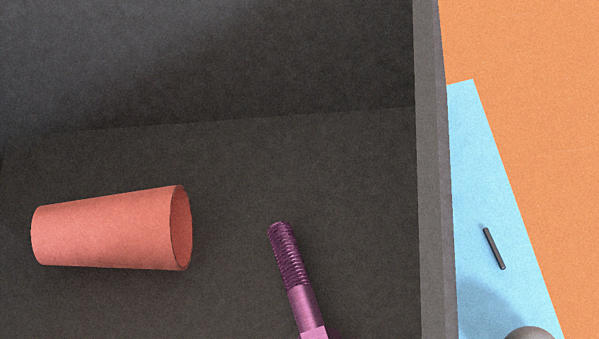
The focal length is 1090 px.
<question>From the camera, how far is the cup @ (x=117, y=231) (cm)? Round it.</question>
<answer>83 centimetres.</answer>
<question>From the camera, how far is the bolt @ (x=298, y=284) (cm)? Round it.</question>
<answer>81 centimetres.</answer>
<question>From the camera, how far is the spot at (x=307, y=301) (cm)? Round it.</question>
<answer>81 centimetres.</answer>
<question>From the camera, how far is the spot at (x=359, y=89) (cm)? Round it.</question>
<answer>90 centimetres.</answer>
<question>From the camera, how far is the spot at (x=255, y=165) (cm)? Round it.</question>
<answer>91 centimetres.</answer>
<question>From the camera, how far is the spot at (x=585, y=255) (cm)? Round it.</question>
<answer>153 centimetres.</answer>
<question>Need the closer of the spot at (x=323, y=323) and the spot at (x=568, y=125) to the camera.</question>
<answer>The spot at (x=323, y=323).</answer>
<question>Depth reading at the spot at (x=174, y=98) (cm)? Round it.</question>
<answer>92 centimetres.</answer>
